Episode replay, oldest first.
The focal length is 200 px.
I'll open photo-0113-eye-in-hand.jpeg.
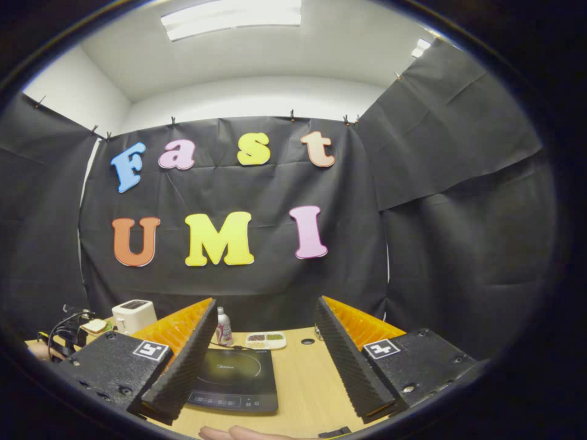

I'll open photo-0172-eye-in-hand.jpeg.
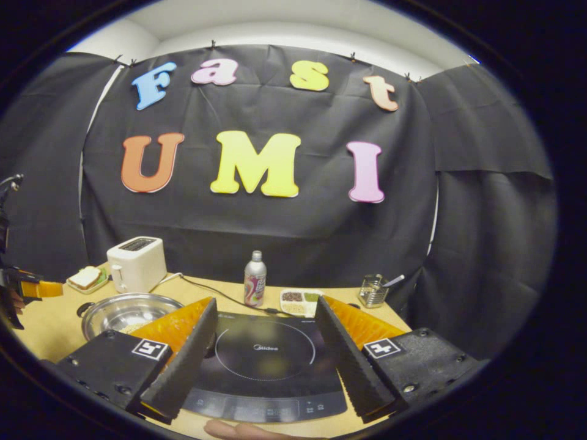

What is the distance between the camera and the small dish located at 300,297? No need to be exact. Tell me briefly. Roughly 24 inches from the viewpoint.
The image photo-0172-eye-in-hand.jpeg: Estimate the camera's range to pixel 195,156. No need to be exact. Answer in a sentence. Its depth is about 28 inches.
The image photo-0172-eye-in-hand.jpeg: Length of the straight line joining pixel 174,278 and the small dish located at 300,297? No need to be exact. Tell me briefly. About 18 inches apart.
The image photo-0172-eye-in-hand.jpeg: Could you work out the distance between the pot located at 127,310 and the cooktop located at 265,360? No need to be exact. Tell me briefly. Straight line: 13 inches.
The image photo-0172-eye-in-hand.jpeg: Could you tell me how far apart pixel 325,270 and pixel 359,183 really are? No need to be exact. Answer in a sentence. My estimate is 18 inches.
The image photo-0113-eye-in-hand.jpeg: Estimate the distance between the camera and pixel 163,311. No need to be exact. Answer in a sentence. It's 30 inches away.
